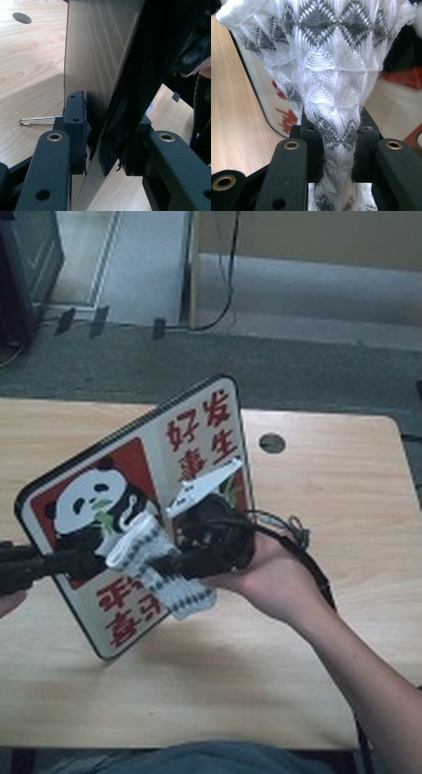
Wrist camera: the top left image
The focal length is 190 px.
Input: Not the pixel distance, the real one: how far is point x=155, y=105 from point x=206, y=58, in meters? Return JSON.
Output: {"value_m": 0.326}
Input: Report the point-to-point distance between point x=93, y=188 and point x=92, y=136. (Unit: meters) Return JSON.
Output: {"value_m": 0.041}
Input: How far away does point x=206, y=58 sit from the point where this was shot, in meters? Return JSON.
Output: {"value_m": 0.197}
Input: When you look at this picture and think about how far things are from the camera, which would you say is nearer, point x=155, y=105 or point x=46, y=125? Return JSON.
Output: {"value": "point x=46, y=125"}
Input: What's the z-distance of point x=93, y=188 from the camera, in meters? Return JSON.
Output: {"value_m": 0.113}
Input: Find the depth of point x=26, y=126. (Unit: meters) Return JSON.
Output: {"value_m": 0.290}
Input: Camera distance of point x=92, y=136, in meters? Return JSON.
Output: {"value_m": 0.091}
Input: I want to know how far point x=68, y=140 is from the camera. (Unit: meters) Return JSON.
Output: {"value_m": 0.072}
